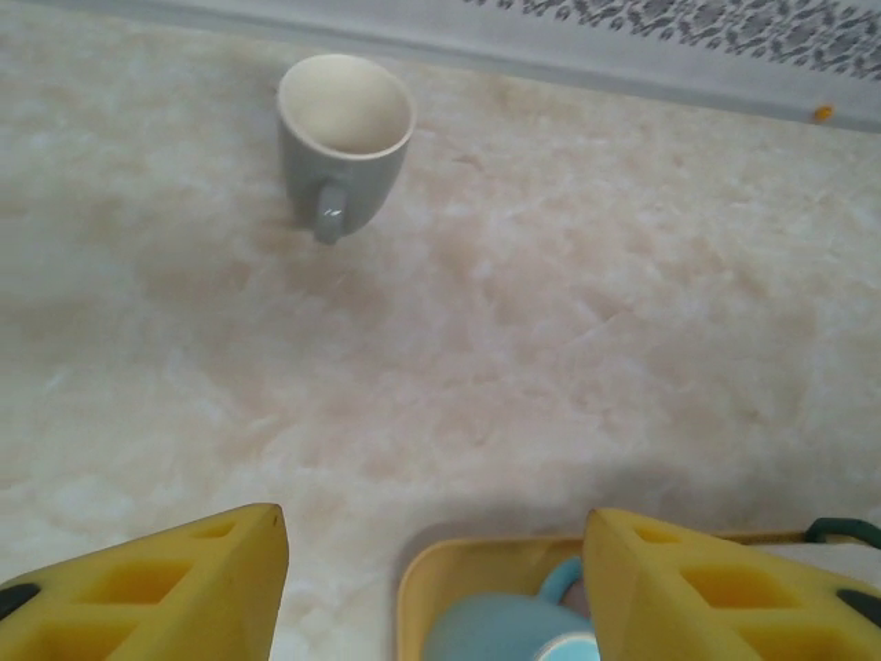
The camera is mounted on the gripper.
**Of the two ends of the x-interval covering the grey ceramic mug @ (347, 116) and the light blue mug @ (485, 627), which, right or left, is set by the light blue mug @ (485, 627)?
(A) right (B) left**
A

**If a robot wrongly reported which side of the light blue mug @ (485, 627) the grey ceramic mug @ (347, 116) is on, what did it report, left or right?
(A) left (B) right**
B

